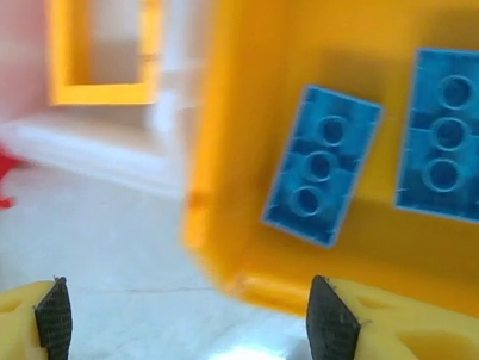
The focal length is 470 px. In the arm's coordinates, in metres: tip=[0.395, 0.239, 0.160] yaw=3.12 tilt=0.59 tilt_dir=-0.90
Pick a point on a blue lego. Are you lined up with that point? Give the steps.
Blue lego: pixel (460, 85)
Spot straight below the gripper: (296, 203)
Gap right in the image ~ 0.063 m
Gap up in the image ~ 0.049 m
Image right, in the arm's axes = (cos(yaw), sin(yaw)) = (cos(3.12), sin(3.12)) = (-1.000, 0.022)
Image up, in the arm's axes = (-sin(yaw), cos(yaw)) = (-0.022, -1.000)
Move = gap right * image right + gap up * image up = 0.063 * (-1.000, 0.022) + 0.049 * (-0.022, -1.000) = (-0.064, -0.048) m
Goal = tip + move = (0.395, 0.239) + (-0.064, -0.048) = (0.331, 0.191) m
Length of the move = sqrt((-0.064)**2 + (-0.048)**2) = 0.080 m
Lined up (within 0.02 m)? 0.080 >= 0.02, so no
